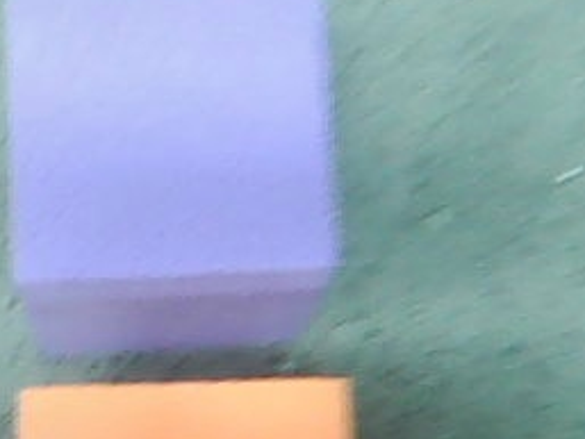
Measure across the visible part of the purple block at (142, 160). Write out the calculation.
Physical size ≈ 6.1 cm
Opposite edges: (12, 164), (333, 156)
Size in the image = √((333 − 12)² + (164 − 156)²) = 321 px
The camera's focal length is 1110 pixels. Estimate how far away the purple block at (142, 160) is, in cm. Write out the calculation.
Depth = focal length × physical size / size in the image = 1110 × 6.1 / 321 = 21.1 cm
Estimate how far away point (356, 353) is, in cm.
26.6
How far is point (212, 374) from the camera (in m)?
0.263
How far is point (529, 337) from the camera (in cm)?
27.0
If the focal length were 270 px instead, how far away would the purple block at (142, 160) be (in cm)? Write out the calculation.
Depth = focal length × physical size / size in the image = 270 × 6.1 / 321 = 5.1 cm
